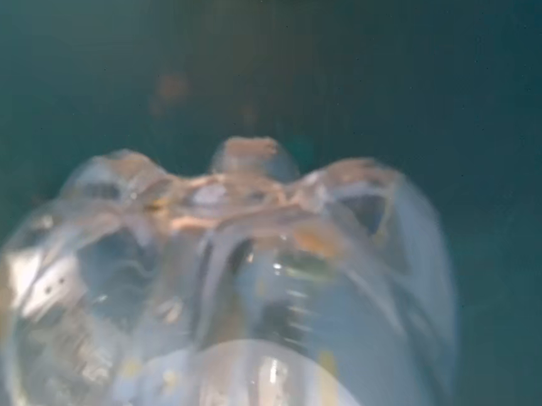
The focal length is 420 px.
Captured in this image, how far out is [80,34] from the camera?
210mm

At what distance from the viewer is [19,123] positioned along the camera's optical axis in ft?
0.668

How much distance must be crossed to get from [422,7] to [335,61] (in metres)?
0.049

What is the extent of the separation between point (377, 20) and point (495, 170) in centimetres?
8.8

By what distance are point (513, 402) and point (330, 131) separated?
144mm

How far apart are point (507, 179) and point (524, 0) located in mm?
82

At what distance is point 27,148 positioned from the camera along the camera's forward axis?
0.203 metres

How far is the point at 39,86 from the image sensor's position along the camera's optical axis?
20.6 centimetres

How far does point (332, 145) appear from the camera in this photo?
0.699ft

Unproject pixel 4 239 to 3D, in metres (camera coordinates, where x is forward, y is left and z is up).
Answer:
(0.198, 0.135, -0.017)

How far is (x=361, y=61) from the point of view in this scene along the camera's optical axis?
0.218 m

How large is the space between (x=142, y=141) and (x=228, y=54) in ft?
0.193

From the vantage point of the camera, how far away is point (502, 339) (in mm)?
210

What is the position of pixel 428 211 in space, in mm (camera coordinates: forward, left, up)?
(212, -72, -4)

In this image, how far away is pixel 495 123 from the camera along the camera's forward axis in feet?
0.719

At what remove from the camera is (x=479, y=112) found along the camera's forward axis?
0.219m

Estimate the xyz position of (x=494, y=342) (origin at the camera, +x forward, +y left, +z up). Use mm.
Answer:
(210, -101, -61)

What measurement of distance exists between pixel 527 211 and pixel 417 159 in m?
0.055
